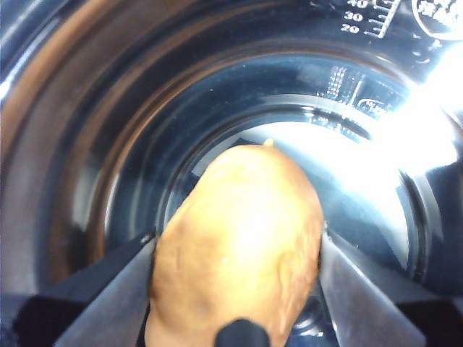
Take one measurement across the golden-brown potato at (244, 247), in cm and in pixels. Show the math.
Physical span ≈ 6.0 cm
Opposite edges: (158, 238), (319, 256)
Span in the image = √((319 − 158)² + (256 − 238)²) = 162 px
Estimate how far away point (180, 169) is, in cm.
18.4
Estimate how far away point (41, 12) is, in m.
0.104
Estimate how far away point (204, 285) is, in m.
0.104
